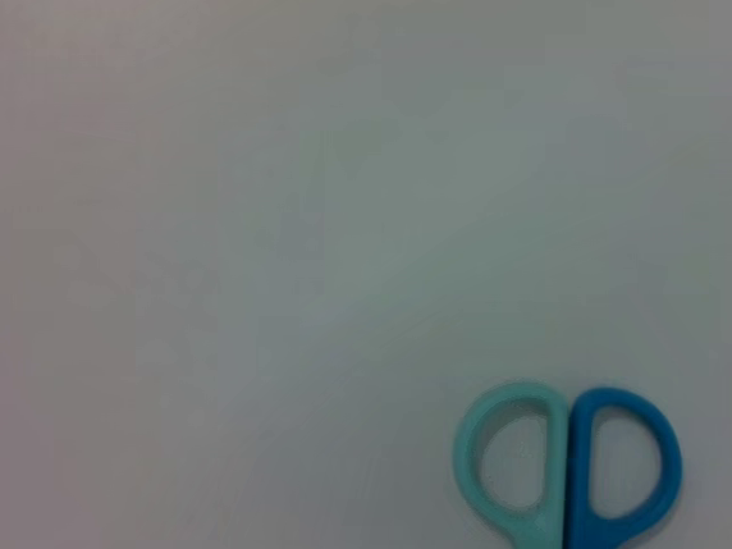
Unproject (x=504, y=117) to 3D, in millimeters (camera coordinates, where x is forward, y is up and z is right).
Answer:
(198, 40, 35)

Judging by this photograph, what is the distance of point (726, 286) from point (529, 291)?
0.048 m

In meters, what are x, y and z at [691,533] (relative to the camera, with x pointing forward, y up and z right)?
(0.188, -0.062, 0.078)

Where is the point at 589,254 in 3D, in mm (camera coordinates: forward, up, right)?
(194, 5, 56)

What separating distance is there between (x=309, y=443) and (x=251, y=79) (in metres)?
0.093

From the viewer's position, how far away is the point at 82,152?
0.200 meters

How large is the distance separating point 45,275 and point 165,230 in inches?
1.26

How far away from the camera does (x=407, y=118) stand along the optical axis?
19.8 cm

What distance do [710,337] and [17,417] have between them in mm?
172

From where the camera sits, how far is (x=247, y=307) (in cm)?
19.6

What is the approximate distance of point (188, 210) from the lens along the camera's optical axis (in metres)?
0.198

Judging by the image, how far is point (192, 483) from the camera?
7.60 inches

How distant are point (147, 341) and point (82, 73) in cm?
7.0

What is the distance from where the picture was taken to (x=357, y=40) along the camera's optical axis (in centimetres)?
20.0

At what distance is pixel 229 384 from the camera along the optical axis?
195mm

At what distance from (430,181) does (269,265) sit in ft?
0.151

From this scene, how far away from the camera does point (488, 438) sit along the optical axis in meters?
0.190

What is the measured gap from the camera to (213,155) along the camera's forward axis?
0.199 metres
